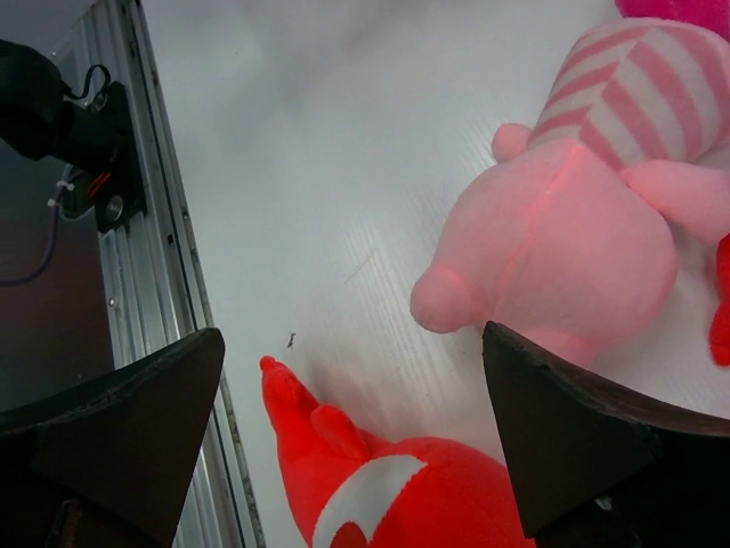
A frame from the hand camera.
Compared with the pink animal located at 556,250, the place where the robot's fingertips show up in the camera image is lower.
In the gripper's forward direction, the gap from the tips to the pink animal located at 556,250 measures 6.0 cm.
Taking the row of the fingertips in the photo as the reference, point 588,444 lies below it.
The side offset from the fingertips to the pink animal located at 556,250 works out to 9.2 cm right.
